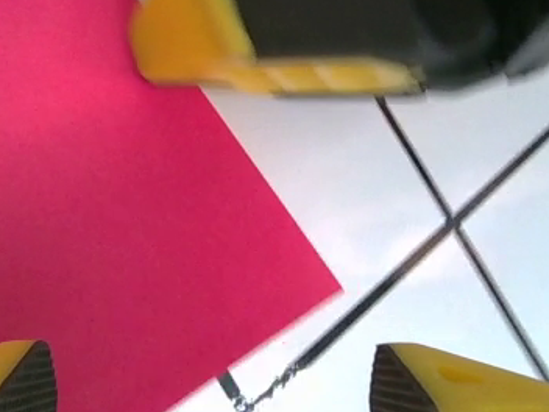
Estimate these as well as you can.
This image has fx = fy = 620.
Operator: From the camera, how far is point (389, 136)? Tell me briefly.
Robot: Close to 0.216 m.
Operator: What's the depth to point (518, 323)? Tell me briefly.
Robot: 0.231 m or so.
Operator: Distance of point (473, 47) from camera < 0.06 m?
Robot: No
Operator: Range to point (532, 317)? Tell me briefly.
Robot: Close to 0.235 m.
